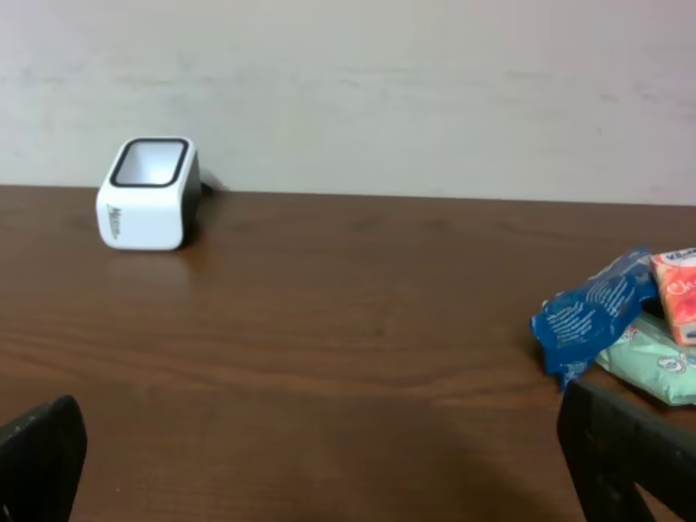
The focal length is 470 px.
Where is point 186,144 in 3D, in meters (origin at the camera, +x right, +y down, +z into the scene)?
(-0.175, -0.126, 0.496)

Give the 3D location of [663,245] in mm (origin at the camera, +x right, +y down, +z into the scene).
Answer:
(333, -16, 523)

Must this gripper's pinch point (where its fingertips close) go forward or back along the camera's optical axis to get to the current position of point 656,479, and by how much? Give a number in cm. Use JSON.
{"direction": "back", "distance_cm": 2.1}

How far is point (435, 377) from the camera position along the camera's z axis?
342 millimetres

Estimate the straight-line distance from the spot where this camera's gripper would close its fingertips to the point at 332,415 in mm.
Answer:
223

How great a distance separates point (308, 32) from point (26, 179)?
1.391 feet

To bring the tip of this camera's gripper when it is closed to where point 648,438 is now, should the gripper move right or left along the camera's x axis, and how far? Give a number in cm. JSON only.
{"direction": "right", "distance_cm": 5.3}

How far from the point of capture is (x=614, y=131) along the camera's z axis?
1.875 ft

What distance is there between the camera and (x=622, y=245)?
20.45 inches

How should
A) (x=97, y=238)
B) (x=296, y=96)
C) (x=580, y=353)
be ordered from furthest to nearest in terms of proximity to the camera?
(x=296, y=96) > (x=97, y=238) > (x=580, y=353)

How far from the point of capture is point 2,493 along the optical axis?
6.6cm

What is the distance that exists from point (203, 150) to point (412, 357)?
14.95 inches

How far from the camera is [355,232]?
0.522 m

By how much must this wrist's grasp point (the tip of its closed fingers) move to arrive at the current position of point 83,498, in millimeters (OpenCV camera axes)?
(-139, 97, 153)

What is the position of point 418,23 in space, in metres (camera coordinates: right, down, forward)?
(0.074, -0.254, 0.507)

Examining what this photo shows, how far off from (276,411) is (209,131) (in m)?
0.383

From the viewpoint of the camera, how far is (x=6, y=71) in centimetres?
53.0

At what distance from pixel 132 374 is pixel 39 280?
7.01 inches

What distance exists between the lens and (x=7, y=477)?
0.067 metres

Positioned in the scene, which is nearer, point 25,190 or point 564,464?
point 564,464

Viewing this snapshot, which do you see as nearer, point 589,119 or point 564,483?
point 564,483

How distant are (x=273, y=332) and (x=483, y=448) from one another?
0.174 m

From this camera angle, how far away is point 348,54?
0.521 meters

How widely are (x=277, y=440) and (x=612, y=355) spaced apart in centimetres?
23.8

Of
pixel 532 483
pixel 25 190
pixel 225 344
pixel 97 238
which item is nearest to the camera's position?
pixel 532 483

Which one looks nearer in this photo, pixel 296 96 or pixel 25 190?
pixel 296 96

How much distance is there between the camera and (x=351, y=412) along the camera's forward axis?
310mm
